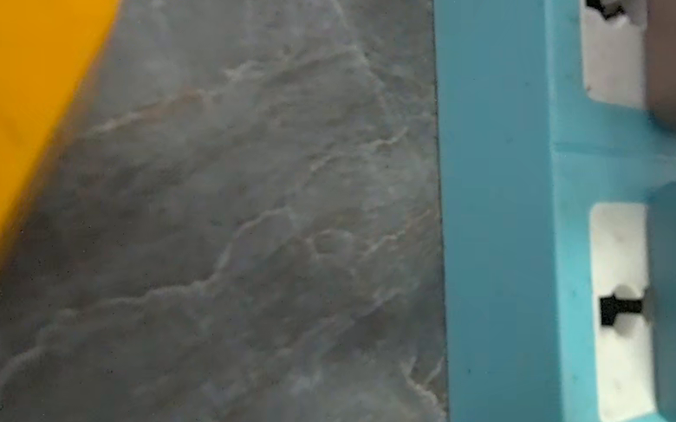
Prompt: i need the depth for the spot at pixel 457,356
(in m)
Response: Approx. 0.104 metres.

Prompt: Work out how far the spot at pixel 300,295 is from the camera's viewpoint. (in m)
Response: Approx. 0.100 metres.

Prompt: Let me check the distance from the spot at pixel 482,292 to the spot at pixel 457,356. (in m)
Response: Approx. 0.013 metres.

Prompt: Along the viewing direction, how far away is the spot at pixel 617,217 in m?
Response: Approx. 0.088 metres.

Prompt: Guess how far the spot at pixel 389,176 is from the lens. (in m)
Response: Approx. 0.108 metres.

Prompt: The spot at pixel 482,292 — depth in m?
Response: Approx. 0.099 metres.

